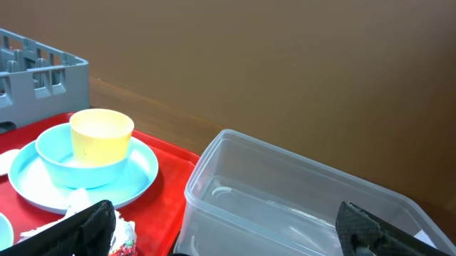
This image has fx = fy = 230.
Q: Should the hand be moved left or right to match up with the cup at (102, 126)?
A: left
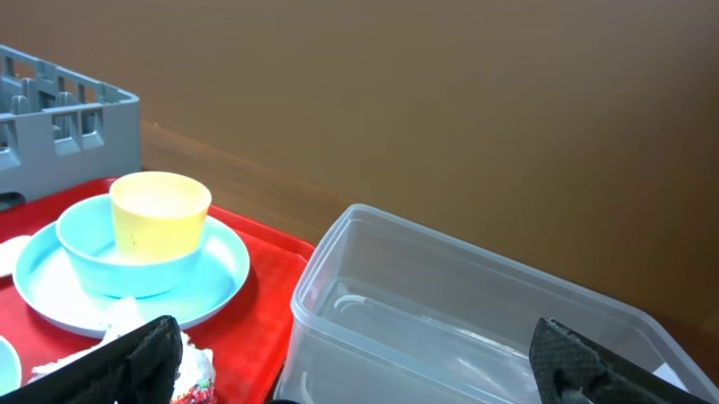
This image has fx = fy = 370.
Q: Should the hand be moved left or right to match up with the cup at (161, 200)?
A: left
